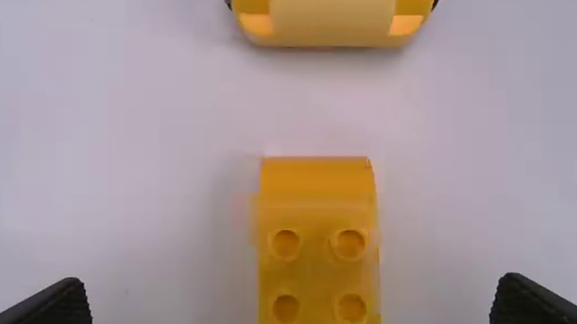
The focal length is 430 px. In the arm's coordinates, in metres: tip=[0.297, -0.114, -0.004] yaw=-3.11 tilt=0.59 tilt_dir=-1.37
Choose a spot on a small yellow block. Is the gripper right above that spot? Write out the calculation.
Small yellow block: pixel (319, 288)
Spot straight below the gripper: (297, 288)
Error right in the picture ≈ 0.005 m
Error up in the picture ≈ 0.000 m
Picture right, in the arm's axes = (cos(yaw), sin(yaw)) = (cos(-3.11), sin(-3.11)) = (-1.000, -0.032)
Picture up, in the arm's axes = (-sin(yaw), cos(yaw)) = (0.032, -1.000)
Move = error right × picture right + error up × picture up = 0.005 × (-1.000, -0.032) + 0.000 × (0.032, -1.000) = (-0.005, 0.000) m
New position = tip + move = (0.297, -0.114) + (-0.005, 0.000) = (0.292, -0.114) m
Length of the move = √((-0.005)² + 0.000²) = 0.005 m
Lined up (within 0.02 m)? 0.005 < 0.02, so yes
